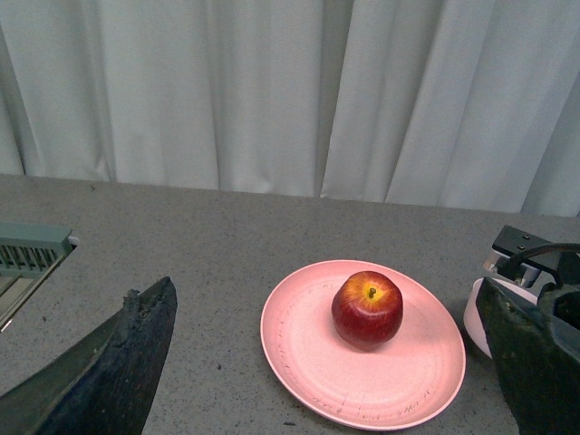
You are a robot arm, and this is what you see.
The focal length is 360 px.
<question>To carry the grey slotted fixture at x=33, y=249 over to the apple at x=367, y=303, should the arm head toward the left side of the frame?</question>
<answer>no</answer>
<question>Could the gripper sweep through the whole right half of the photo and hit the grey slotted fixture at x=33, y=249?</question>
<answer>no</answer>
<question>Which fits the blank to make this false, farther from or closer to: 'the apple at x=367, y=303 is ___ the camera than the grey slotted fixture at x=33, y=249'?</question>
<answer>farther from</answer>
